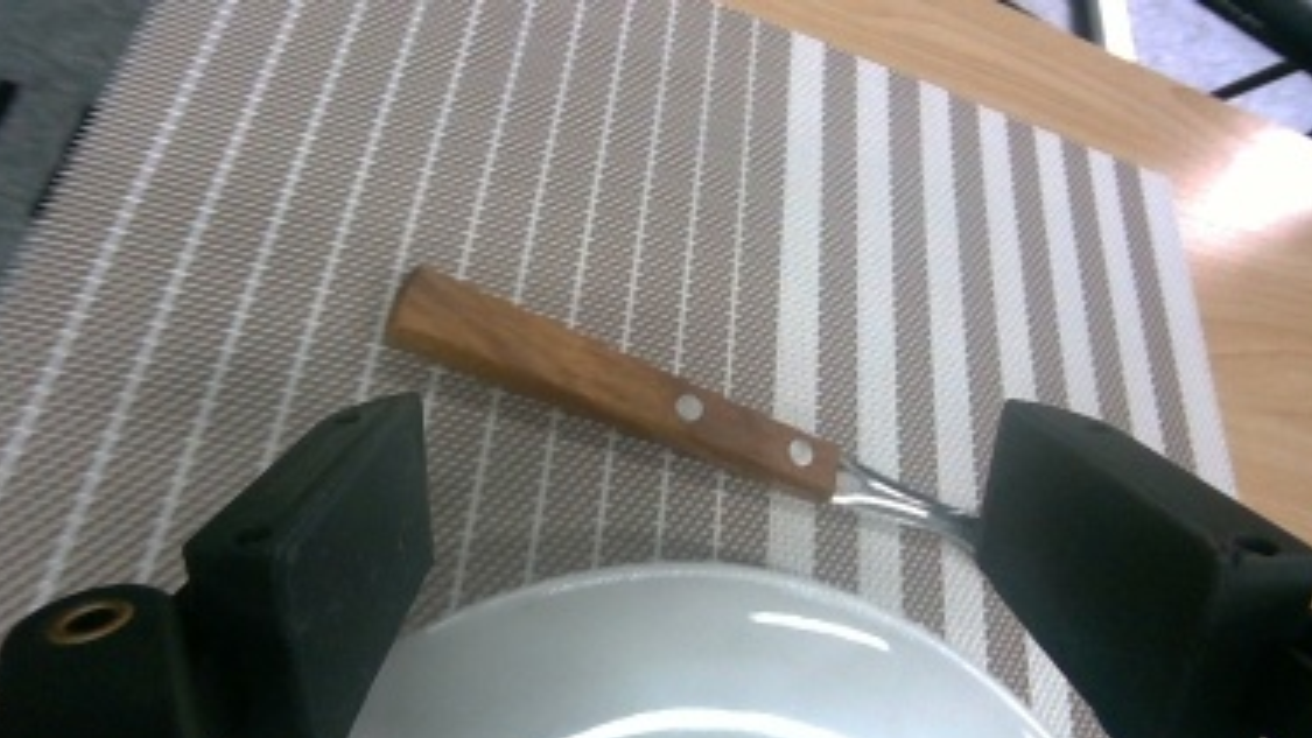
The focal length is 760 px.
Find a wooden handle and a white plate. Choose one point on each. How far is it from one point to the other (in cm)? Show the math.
Wooden handle: at (453, 323), depth ≈ 14.7 cm
White plate: at (649, 701), depth ≈ 13.7 cm
Gap across the image ≈ 7.9 cm
Depth gap = 14.7 − 13.7 = 1.0 cm
Total distance = √(gap across the image² + depth gap²) = √(7.9² + 1.0²) = 8.0 cm
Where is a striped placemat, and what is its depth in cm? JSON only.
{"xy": [841, 243], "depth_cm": 20.4}
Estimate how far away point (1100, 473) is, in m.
0.081
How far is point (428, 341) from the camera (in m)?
0.147
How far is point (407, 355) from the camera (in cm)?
15.5
